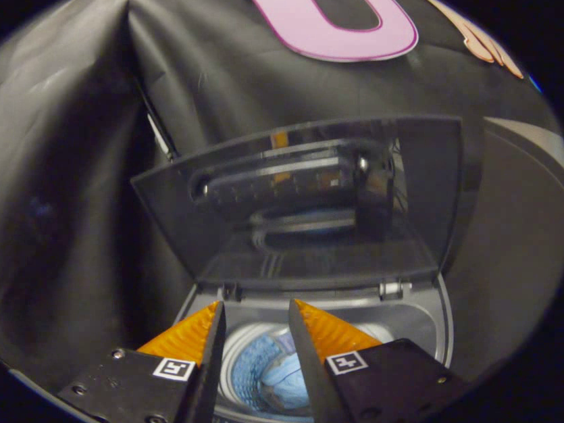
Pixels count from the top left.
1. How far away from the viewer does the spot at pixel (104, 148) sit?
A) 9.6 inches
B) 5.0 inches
A) 9.6 inches
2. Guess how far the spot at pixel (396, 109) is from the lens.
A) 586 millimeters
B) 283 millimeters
B) 283 millimeters
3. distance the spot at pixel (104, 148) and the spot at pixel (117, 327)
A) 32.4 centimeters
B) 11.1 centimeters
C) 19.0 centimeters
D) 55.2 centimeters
A) 32.4 centimeters
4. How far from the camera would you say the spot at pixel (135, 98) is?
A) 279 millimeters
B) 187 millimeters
A) 279 millimeters
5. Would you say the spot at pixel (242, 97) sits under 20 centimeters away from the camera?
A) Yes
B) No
B) No
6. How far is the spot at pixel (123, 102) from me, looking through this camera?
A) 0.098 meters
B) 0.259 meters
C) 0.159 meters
B) 0.259 meters
